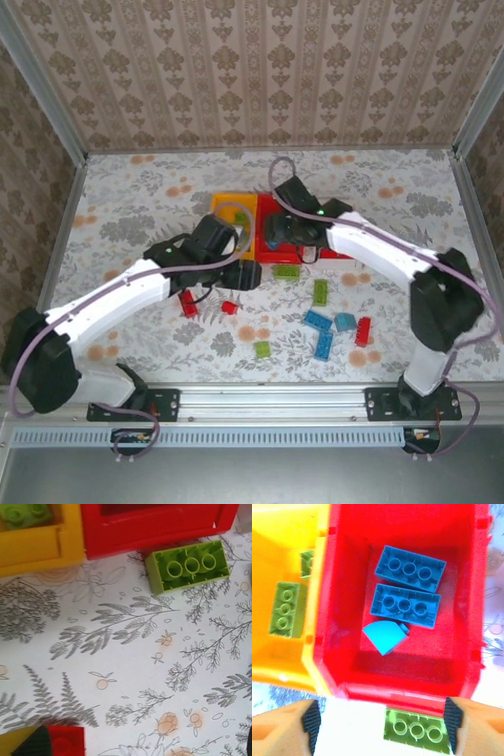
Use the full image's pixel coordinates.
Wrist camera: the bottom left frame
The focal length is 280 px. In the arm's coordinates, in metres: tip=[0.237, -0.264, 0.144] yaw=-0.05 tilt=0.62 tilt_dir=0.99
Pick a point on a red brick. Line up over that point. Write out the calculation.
Red brick: at (66, 752)
Spot straight below the gripper: (91, 692)
Offset right in the image ≈ -0.020 m
Offset up in the image ≈ -0.035 m
Image right, in the arm's axes = (cos(yaw), sin(yaw)) = (cos(-0.05), sin(-0.05)) = (0.999, -0.050)
Image up, in the arm's axes = (-sin(yaw), cos(yaw)) = (0.050, 0.999)
Move = offset right × image right + offset up × image up = -0.020 × (0.999, -0.050) + (-0.035) × (0.050, 0.999) = (-0.022, -0.034) m
New position = tip + move = (0.237, -0.264) + (-0.022, -0.034) = (0.215, -0.298) m
Length of the move = √((-0.022)² + (-0.034)²) = 0.040 m
Lined up before moving (within 0.02 m)? 0.040 ≥ 0.02, so no
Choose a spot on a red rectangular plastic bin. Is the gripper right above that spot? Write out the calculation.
Red rectangular plastic bin: at (163, 525)
Spot straight below the gripper: (91, 692)
Offset right in the image ≈ 0.043 m
Offset up in the image ≈ 0.119 m
Image right, in the arm's axes = (cos(yaw), sin(yaw)) = (cos(-0.05), sin(-0.05)) = (0.999, -0.050)
Image up, in the arm's axes = (-sin(yaw), cos(yaw)) = (0.050, 0.999)
Move = offset right × image right + offset up × image up = 0.043 × (0.999, -0.050) + 0.119 × (0.050, 0.999) = (0.049, 0.117) m
New position = tip + move = (0.237, -0.264) + (0.049, 0.117) = (0.286, -0.147) m
Length of the move = √(0.049² + 0.117²) = 0.127 m
Lined up (within 0.02 m)? 0.127 ≥ 0.02, so no
